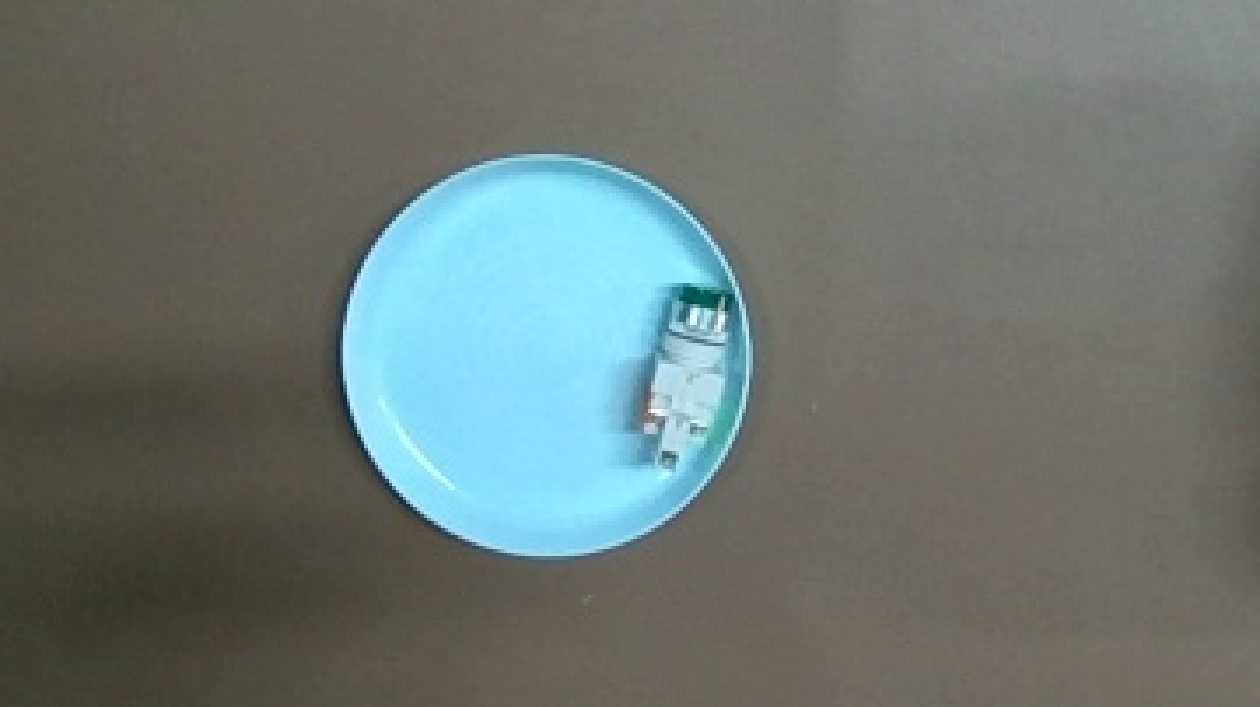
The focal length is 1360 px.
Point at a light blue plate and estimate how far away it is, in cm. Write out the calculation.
Pixel: (509, 299)
Opposite edges: (344, 355), (750, 355)
Size in the image = 750 - 344 = 406 px
Physical size ~ 18.4 cm
Depth = focal length * physical size / size in the image = 1360 * 18.4 / 406 = 61.6 cm
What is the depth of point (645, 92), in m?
0.610
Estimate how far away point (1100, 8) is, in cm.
60.3
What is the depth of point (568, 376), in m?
0.623
